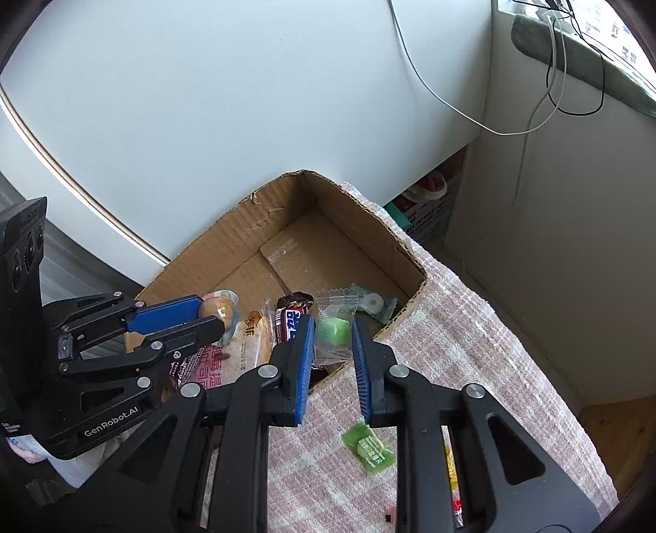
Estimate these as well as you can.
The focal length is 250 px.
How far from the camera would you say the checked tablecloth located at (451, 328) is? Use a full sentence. The estimated depth of the checked tablecloth located at (451, 328) from the camera is 19.4 cm.
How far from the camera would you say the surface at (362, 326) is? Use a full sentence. The estimated depth of the surface at (362, 326) from the camera is 10.5 cm.
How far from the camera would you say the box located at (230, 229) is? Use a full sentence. The estimated depth of the box located at (230, 229) from the camera is 23.9 cm.
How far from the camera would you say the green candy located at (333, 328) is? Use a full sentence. The estimated depth of the green candy located at (333, 328) from the camera is 12.8 cm.
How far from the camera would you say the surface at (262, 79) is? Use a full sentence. The estimated depth of the surface at (262, 79) from the camera is 17.2 cm.
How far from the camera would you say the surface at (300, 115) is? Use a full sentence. The estimated depth of the surface at (300, 115) from the camera is 22.1 cm.
